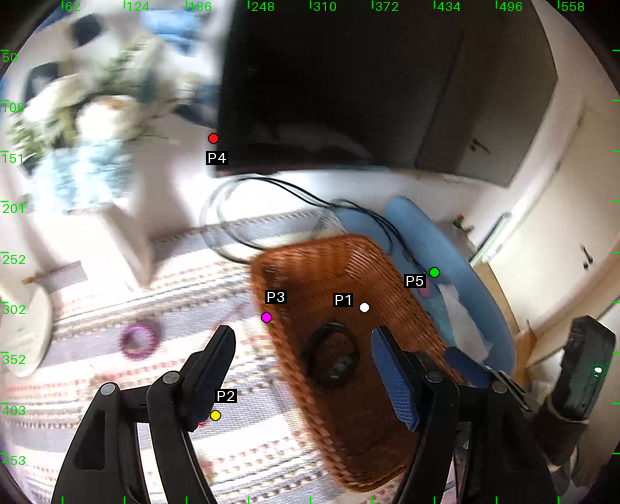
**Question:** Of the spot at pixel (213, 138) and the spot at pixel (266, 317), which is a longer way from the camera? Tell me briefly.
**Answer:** The spot at pixel (266, 317), I'd say.

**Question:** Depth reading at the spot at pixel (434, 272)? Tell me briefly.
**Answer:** Approximately 0.41 metres.

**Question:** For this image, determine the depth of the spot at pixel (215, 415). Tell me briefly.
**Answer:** The depth is 0.21 metres.

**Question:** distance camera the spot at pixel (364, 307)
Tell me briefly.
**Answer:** Approximately 0.33 metres.

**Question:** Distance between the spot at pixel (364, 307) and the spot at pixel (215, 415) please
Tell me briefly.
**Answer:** Straight line: 0.24 metres.

